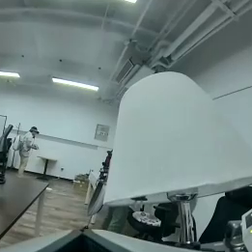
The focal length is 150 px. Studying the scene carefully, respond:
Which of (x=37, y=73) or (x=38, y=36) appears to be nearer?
(x=38, y=36)

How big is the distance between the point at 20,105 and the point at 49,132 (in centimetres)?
132.6

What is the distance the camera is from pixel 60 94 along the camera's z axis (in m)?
4.404

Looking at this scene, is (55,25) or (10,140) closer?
(55,25)

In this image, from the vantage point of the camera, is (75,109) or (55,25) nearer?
(55,25)

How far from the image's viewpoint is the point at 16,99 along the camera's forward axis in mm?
3851

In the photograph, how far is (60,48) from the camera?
2.971 metres

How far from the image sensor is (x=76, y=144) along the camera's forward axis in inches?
175.93

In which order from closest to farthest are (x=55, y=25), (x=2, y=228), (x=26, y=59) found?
(x=2, y=228) < (x=55, y=25) < (x=26, y=59)

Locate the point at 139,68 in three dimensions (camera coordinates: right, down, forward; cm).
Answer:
(27.0, -104.9, 273.5)

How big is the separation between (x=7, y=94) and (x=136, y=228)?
16.765 ft

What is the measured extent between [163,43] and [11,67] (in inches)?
150.53

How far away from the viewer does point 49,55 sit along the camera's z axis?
10.391 ft

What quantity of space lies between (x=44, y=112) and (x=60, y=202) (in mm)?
2959

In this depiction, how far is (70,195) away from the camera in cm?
292.9

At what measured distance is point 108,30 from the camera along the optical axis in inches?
97.33

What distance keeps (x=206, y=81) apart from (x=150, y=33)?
1.180 m

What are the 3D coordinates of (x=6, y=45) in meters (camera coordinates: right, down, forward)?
(-2.643, -2.131, 2.632)

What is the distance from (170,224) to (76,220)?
138.8 centimetres

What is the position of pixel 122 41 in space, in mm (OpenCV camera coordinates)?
(-5, -1606, 2760)

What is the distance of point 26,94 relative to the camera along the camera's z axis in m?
3.991

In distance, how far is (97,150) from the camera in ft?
15.470

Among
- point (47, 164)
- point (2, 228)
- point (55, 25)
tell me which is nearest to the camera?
point (2, 228)
